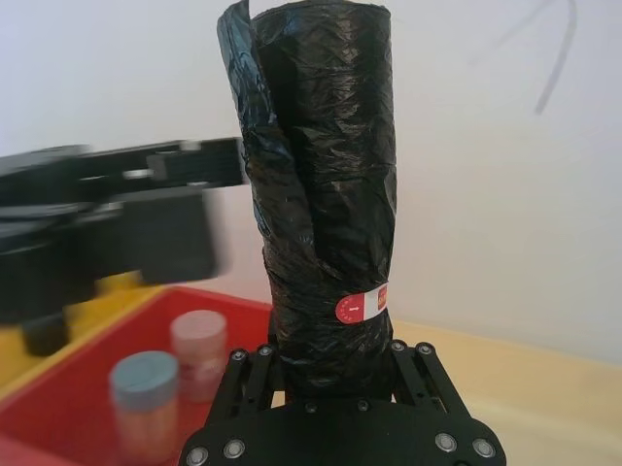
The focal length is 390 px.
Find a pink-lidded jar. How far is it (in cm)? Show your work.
Position in the image: (199, 330)
Opposite edges: (198, 311), (200, 402)
Span in pixels = sqrt((200 - 198)**2 + (402 - 311)**2) = 91 px
Real span ~ 8.9 cm
Depth = focal length * real span / span in pixels = 390 * 8.9 / 91 = 38.1 cm
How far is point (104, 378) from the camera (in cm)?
36.5
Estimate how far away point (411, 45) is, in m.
0.395
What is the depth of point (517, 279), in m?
0.433
